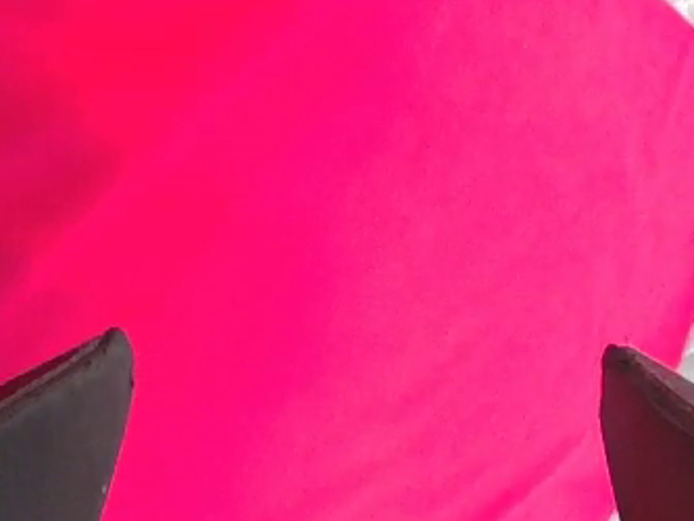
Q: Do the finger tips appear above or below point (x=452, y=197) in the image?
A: Below.
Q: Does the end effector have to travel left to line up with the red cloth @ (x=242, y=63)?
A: Yes.
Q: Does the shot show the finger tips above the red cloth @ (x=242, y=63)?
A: No.
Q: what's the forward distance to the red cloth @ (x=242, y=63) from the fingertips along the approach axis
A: 11 cm.
